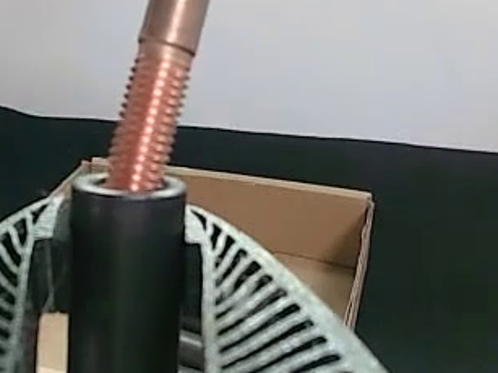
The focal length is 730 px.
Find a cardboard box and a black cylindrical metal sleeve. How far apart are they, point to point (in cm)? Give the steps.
Cardboard box: at (315, 227), depth ≈ 37.8 cm
Black cylindrical metal sleeve: at (127, 234), depth ≈ 11.7 cm
Gap across the image ≈ 10.2 cm
Depth gap = 37.8 - 11.7 = 26.1 cm
Straight-line distance = √(gap across the image² + depth gap²) = √(10.2² + 26.1²) = 28.0 cm
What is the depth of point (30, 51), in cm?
55.2
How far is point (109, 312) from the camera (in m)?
0.120
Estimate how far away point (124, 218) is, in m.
0.117
